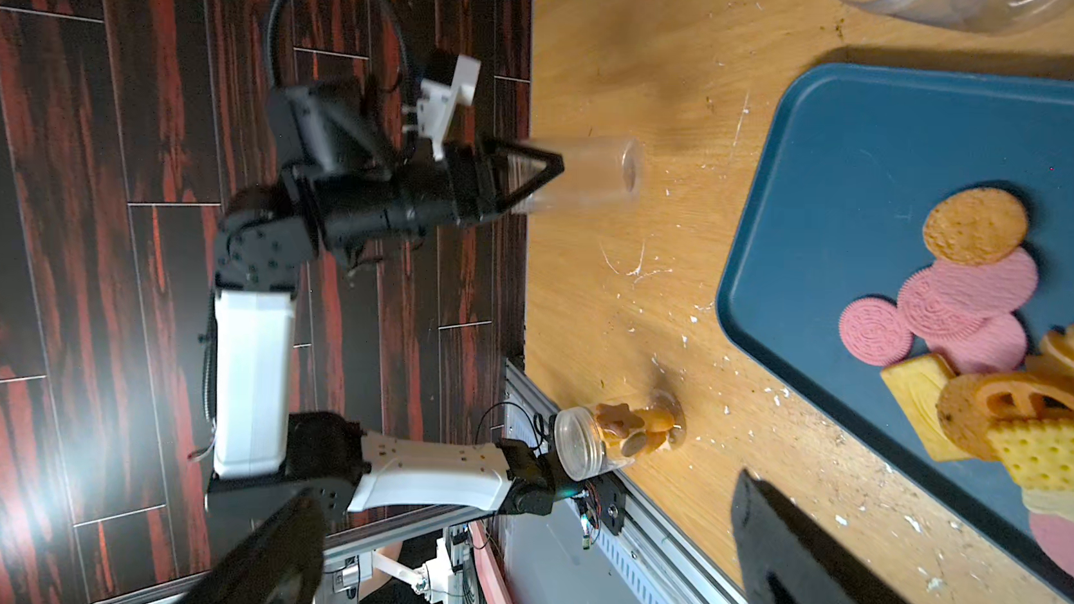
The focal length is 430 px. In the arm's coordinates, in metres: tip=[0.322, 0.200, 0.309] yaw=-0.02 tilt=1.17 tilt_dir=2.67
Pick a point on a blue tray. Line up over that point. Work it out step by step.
Blue tray: at (883, 140)
Spot straight below the gripper: (1058, 357)
Error right in the picture ~ -0.079 m
Error up in the picture ~ 0.117 m
Picture right, in the arm's axes = (cos(yaw), sin(yaw)) = (cos(-0.02), sin(-0.02)) = (1.000, -0.020)
Picture up, in the arm's axes = (-sin(yaw), cos(yaw)) = (0.020, 1.000)
Move = error right * picture right + error up * picture up = -0.079 * (1.000, -0.020) + 0.117 * (0.020, 1.000) = (-0.077, 0.119) m
New position = tip + move = (0.322, 0.200) + (-0.077, 0.119) = (0.245, 0.319) m
Length of the move = sqrt((-0.077)**2 + 0.119**2) = 0.142 m
Already lined up (within 0.02 m)? 0.142 >= 0.02, so no
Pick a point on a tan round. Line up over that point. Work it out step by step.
Tan round: at (977, 223)
Spot straight below the gripper: (1058, 357)
Error right in the picture ~ -0.029 m
Error up in the picture ~ 0.064 m
Picture right, in the arm's axes = (cos(yaw), sin(yaw)) = (cos(-0.02), sin(-0.02)) = (1.000, -0.020)
Picture up, in the arm's axes = (-sin(yaw), cos(yaw)) = (0.020, 1.000)
Move = error right * picture right + error up * picture up = -0.029 * (1.000, -0.020) + 0.064 * (0.020, 1.000) = (-0.028, 0.065) m
New position = tip + move = (0.322, 0.200) + (-0.028, 0.065) = (0.294, 0.265) m
Length of the move = sqrt((-0.028)**2 + 0.065**2) = 0.071 m
Already lined up (within 0.02 m)? 0.071 >= 0.02, so no
